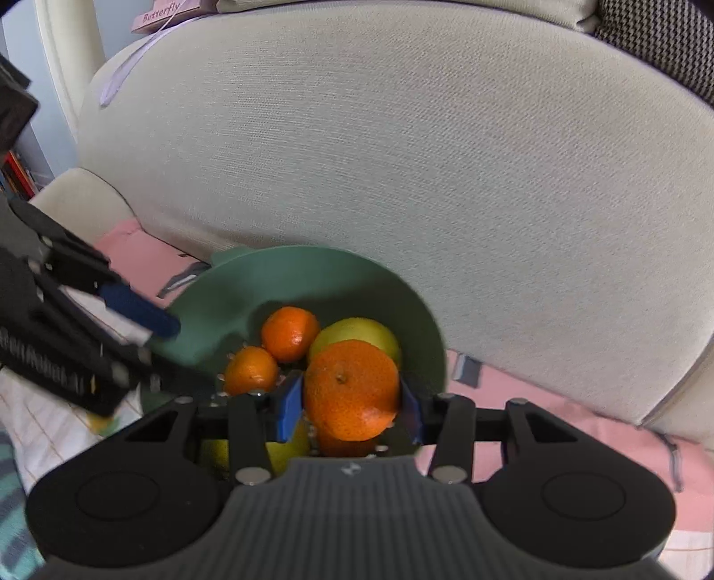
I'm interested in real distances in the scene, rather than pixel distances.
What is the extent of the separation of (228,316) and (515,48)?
308 millimetres

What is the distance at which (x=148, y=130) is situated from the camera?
320mm

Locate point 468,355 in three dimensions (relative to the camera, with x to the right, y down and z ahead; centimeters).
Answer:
(10.4, 5.1, 29.2)

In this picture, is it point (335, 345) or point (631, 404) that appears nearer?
point (335, 345)

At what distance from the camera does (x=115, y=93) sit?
31.6 cm

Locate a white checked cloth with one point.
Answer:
[53,428]

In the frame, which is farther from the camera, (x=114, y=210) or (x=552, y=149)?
(x=114, y=210)

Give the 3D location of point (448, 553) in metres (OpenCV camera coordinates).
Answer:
(0.013, 0.035, 0.035)

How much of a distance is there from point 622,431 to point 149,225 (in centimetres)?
63.4

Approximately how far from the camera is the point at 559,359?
249mm

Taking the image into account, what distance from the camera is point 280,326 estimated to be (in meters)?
0.254

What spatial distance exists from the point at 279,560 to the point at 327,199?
0.262 m

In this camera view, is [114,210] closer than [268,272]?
No

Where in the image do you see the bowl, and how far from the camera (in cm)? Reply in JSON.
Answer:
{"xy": [313, 276], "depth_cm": 26.9}

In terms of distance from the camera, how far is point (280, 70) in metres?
0.234

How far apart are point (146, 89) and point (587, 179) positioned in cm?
47.8

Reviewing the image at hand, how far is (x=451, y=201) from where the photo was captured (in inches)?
8.96

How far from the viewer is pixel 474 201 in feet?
0.723

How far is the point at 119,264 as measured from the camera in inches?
14.93
